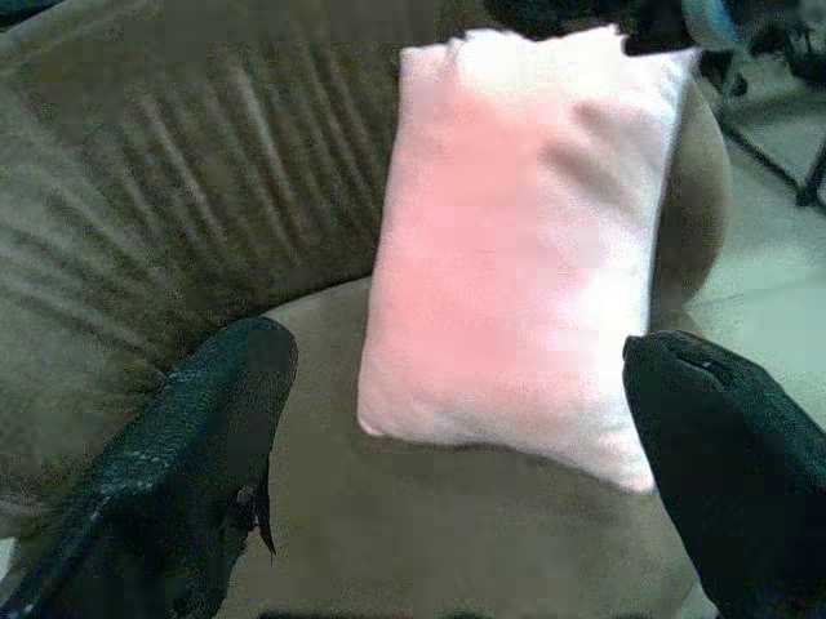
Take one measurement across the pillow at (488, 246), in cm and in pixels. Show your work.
Physical size ≈ 23.7 cm
Opposite edges: (380, 236), (651, 262)
Size in the image = sqrt((651 - 380)^2 + (262 - 236)^2) = 272 px
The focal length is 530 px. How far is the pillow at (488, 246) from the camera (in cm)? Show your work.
Depth = focal length * physical size / size in the image = 530 * 23.7 / 272 = 46.2 cm
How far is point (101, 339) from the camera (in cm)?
56.4
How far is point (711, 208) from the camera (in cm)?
49.4
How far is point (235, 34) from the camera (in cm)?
55.9
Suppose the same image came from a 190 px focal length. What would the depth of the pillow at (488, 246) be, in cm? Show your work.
Depth = focal length * physical size / size in the image = 190 * 23.7 / 272 = 16.6 cm
